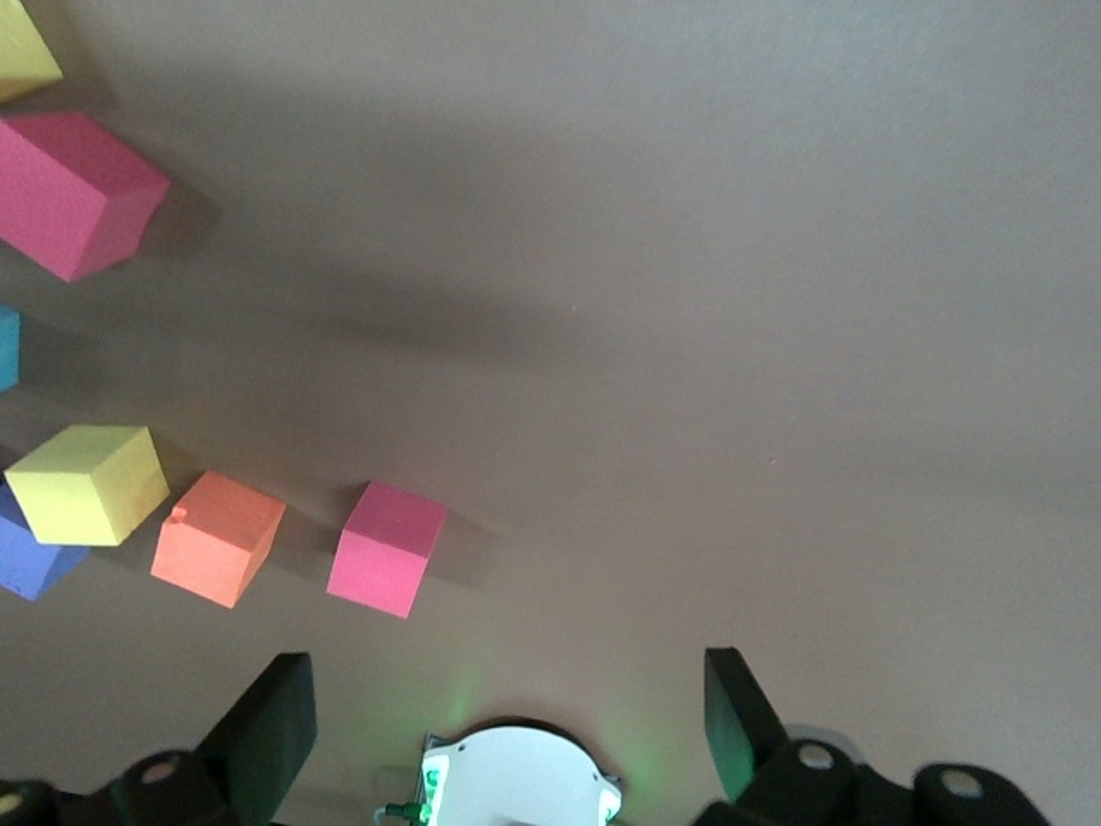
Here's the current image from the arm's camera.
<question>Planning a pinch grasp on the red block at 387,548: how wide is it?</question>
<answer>My estimate is 60 mm.</answer>
